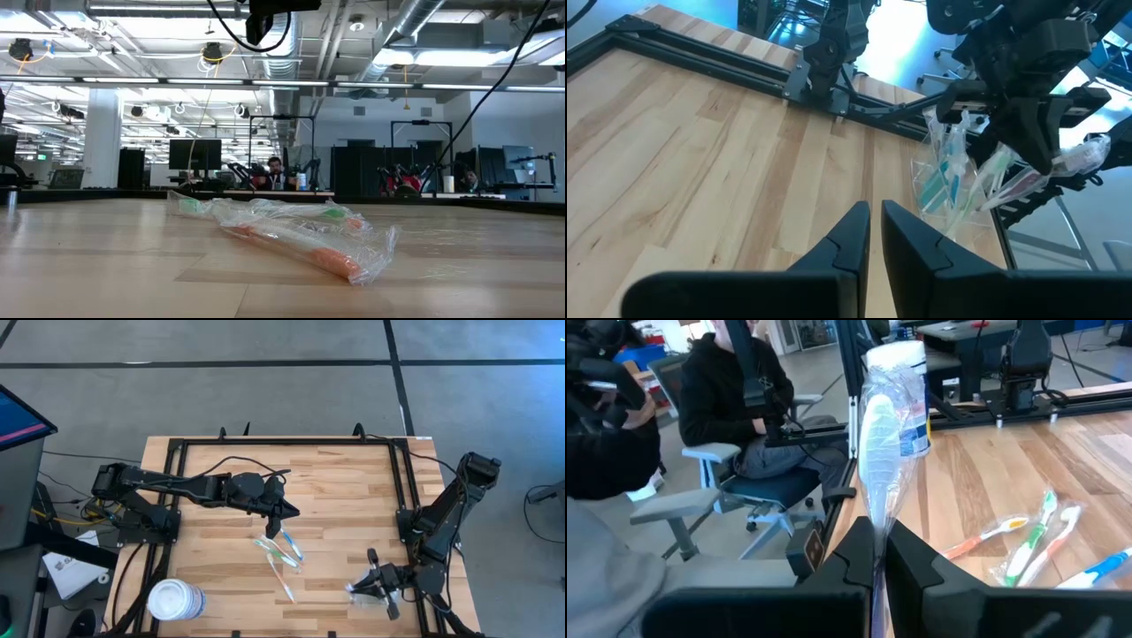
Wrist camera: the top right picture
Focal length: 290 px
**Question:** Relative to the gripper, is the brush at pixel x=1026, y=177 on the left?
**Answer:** nope

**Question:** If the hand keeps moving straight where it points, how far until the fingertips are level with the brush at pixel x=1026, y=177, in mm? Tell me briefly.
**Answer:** Roughly 195mm.

